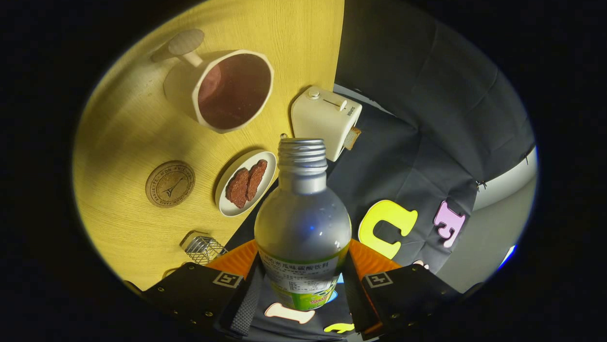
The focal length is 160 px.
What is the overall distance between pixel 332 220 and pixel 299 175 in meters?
0.04

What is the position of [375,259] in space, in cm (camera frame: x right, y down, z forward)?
(5.2, 7.3, 9.0)

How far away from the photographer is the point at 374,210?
0.64m

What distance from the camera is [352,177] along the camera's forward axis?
0.68m

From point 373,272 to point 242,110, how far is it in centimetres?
19.2

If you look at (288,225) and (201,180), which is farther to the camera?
(201,180)

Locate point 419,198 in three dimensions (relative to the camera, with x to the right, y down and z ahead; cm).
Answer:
(59.8, 15.5, 65.4)

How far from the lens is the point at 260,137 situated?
35.9 centimetres

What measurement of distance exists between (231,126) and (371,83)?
828 mm

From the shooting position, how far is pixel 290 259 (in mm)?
80

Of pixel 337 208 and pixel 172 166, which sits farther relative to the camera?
pixel 172 166

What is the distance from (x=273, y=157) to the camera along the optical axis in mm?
428

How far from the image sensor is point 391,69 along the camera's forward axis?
1.644 ft

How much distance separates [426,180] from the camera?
681 mm

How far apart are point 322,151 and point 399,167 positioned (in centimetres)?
76.7

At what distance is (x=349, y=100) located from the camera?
359mm

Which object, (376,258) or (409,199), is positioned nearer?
(376,258)

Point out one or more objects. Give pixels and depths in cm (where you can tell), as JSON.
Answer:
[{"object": "clear bottle", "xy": [302, 218]}, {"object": "small white plate", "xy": [229, 200], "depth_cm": 35.3}, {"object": "round cork coaster", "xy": [170, 183], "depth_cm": 18.6}, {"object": "yellow wooden table", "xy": [122, 135]}, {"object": "small wire basket", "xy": [204, 249]}, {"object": "cream toaster", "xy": [324, 118], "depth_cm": 35.0}]
